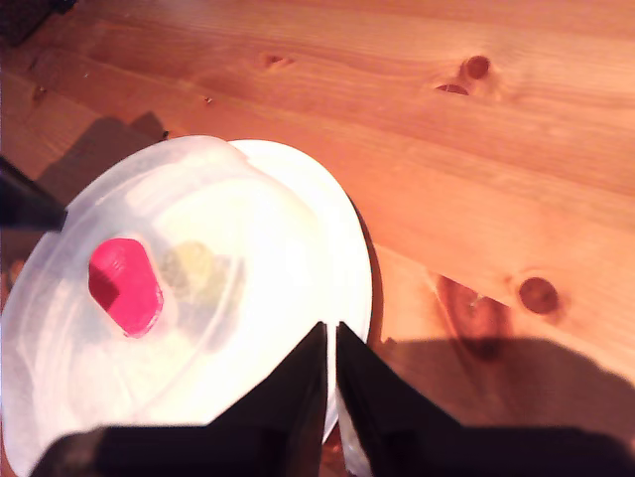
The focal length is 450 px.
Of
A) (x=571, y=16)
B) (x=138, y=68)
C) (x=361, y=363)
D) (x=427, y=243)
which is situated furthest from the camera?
(x=138, y=68)

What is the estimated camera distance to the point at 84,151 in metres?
0.379

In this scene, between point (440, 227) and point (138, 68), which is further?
point (138, 68)

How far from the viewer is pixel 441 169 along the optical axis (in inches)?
8.92

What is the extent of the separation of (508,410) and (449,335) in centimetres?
3.5

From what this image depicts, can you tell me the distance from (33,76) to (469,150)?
49.8 centimetres

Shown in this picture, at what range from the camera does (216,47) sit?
365 mm

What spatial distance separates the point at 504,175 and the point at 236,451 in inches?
7.54

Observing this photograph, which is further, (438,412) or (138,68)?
(138,68)

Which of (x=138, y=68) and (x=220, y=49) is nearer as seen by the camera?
(x=220, y=49)

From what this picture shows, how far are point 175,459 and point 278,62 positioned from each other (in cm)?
30.9

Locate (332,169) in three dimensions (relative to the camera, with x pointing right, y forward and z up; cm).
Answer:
(0.5, 25.6, 3.9)

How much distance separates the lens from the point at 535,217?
0.197m

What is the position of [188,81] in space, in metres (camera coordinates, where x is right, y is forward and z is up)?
(-0.107, 0.360, 0.124)

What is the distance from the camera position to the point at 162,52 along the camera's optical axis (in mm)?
399

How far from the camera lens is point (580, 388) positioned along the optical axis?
0.163 m

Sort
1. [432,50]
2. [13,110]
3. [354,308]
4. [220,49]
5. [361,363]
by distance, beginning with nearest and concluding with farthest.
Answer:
1. [361,363]
2. [354,308]
3. [432,50]
4. [220,49]
5. [13,110]

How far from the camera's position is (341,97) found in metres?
0.279

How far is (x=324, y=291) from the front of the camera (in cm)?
18.9

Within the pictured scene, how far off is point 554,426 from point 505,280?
57 millimetres

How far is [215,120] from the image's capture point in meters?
0.322

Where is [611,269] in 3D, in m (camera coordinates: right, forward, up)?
(0.111, 0.175, -0.012)

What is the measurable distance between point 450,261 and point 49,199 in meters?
0.174
